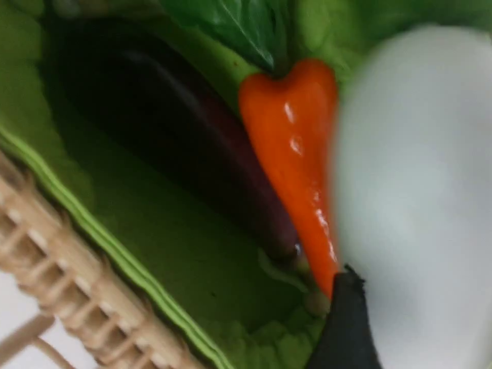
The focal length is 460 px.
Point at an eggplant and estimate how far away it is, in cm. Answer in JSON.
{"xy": [139, 91], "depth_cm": 18.1}
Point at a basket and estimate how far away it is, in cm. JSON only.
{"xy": [12, 223], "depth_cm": 9.0}
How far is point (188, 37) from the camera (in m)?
0.214
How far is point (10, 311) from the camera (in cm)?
20.9
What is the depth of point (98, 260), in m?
0.101
